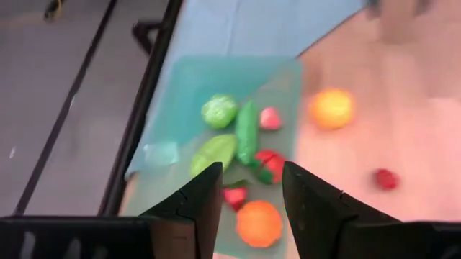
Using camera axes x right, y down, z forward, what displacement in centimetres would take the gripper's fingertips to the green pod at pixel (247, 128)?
(1.0, -2.4, 21.4)

